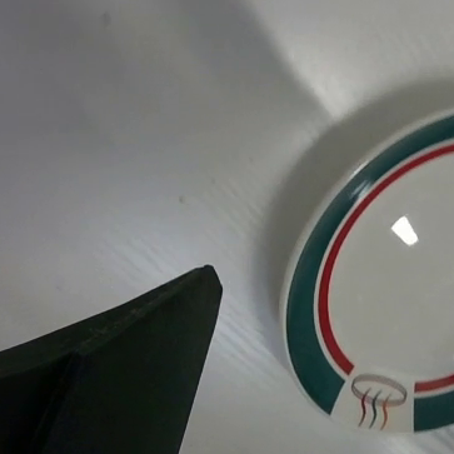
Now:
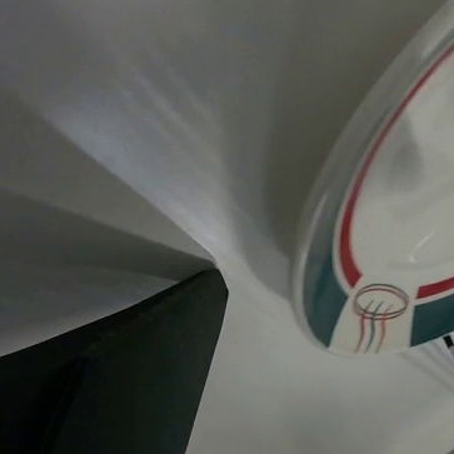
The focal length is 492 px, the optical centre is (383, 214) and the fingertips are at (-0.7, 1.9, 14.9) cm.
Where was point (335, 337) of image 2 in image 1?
[336, 408]
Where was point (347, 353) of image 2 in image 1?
[351, 425]
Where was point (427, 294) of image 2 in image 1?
[424, 389]
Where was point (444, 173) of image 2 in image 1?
[405, 288]
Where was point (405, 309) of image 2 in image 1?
[405, 400]
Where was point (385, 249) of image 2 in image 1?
[372, 348]
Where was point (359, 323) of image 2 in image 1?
[360, 404]
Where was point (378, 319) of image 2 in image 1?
[379, 405]
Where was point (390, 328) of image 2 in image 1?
[392, 413]
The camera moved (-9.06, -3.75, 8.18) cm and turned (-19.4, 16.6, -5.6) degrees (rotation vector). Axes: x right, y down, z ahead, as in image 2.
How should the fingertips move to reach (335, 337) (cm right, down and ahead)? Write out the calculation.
In image 1: (336, 408)
Lens distortion: small
Without the rotation = (336, 408) rotated by (19.4, -16.6, 5.6) degrees = (180, 226)
Parallax in x = 180 - 335 = -155 px
Pixels from centre = 180 - 383 = -203 px
Depth = (focal length · move right - pixels from centre · move ahead) / parallax = (492 · (-9.06) - (-203) · 8.18) / (-155) = (-4457.52 - (-1660.54)) / (-155) = -2796.98 / (-155) = 18.0 cm
Right of the camera = (x - centre x) · depth / focal length = (335 - 383) · 18.0 / 492 = -1.8 cm
Down from the camera = (y - centre y) · depth / focal length = (337 - 214) · 18.0 / 492 = 4.5 cm
From the fingertips = (right, down, depth) - fingertips = (-1.8, 4.5, 18.0) - (-0.7, 1.9, 14.9) = (-1.1, 2.6, 3.1) cm
If I closed now, would that point be between the fingertips? no
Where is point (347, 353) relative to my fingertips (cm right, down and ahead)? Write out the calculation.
In image 1: (351, 425)
Lens distortion: small
Without the rotation = (351, 425) rotated by (19.4, -16.6, 5.6) degrees = (196, 242)
Parallax in x = 196 - 347 = -151 px
Pixels from centre = 196 - 383 = -187 px
Depth = (focal length · move right - pixels from centre · move ahead) / parallax = (492 · (-9.06) - (-187) · 8.18) / (-151) = (-4457.52 - (-1529.66)) / (-151) = -2927.86 / (-151) = 19.4 cm
Right of the camera = (x - centre x) · depth / focal length = (347 - 383) · 19.4 / 492 = -1.4 cm
Down from the camera = (y - centre y) · depth / focal length = (353 - 214) · 19.4 / 492 = 5.5 cm
From the fingertips = (right, down, depth) - fingertips = (-1.4, 5.5, 19.4) - (-0.7, 1.9, 14.9) = (-0.7, 3.6, 4.5) cm
If I closed now, would that point be between the fingertips? no
